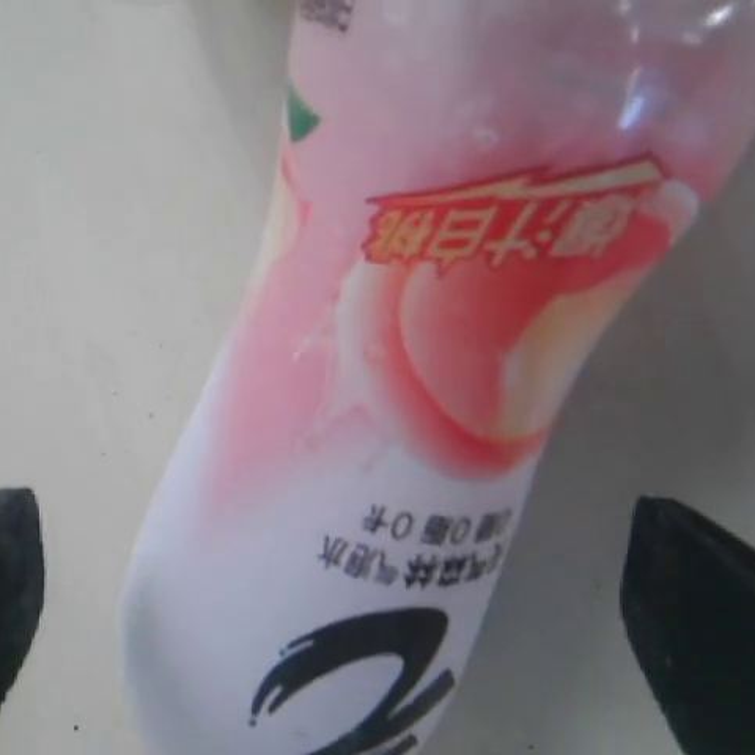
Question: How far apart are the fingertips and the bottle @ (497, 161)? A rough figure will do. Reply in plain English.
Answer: About 6 centimeters straight-line.

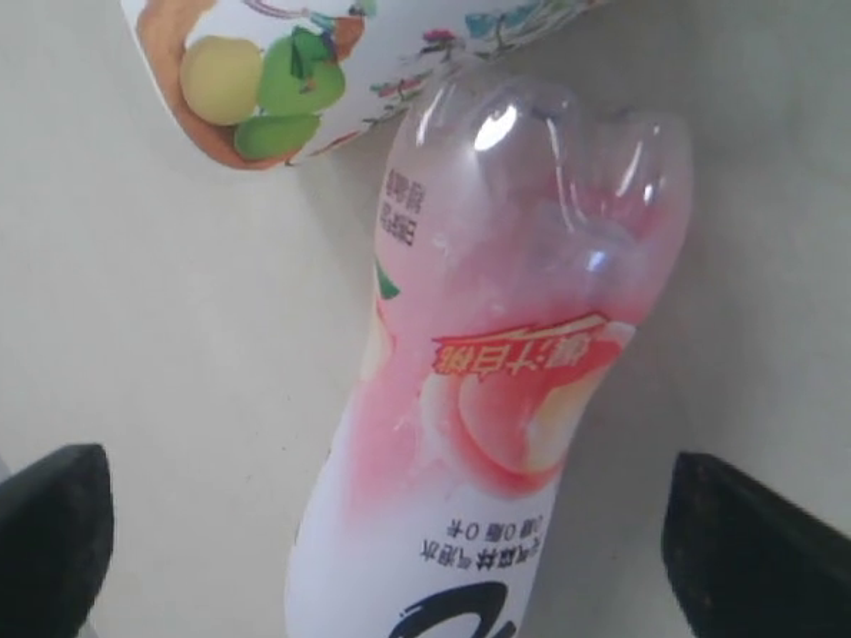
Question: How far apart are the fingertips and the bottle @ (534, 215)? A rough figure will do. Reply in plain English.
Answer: About 6 centimeters straight-line.

